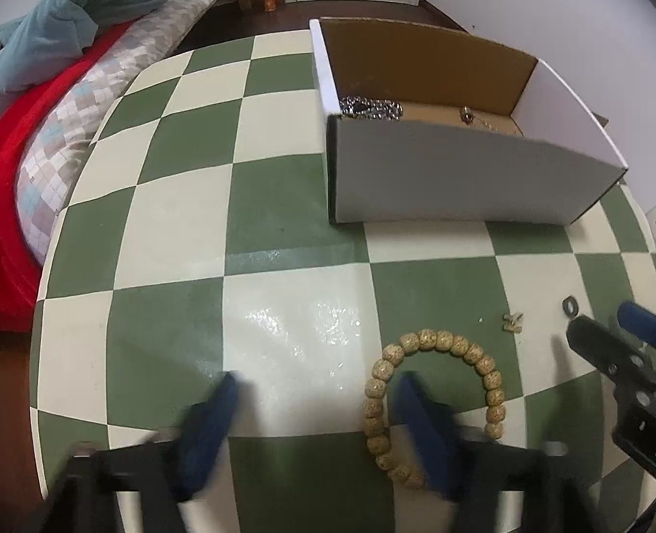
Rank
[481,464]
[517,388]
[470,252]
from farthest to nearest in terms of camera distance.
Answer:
[470,252], [517,388], [481,464]

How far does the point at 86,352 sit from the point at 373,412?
0.165 m

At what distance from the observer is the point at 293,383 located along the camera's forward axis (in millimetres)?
126

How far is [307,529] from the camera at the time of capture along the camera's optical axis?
96mm

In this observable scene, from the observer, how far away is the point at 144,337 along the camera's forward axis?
0.133 m

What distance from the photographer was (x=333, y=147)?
108mm

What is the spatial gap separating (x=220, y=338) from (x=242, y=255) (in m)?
0.045

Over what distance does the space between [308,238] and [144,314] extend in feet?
0.324

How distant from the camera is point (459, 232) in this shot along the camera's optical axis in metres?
0.158

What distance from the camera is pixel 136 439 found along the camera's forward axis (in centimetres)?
11.0

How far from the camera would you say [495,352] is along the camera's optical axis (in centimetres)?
13.0

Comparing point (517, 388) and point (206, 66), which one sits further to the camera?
point (206, 66)

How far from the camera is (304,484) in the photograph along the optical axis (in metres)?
0.106

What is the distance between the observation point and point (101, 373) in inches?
4.85

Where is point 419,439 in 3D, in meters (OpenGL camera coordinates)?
(0.032, -0.057, -0.084)

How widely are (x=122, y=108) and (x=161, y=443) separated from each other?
12.66 inches

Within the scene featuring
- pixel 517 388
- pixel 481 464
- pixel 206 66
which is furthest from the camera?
pixel 206 66

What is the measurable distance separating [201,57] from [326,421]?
370 mm

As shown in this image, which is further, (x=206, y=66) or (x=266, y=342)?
(x=206, y=66)

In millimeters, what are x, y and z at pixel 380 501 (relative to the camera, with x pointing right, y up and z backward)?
(25, -105, -102)

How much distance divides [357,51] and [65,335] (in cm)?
26.9

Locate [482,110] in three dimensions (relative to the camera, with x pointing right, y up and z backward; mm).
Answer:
(133, 138, -206)

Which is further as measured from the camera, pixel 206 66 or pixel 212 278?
pixel 206 66
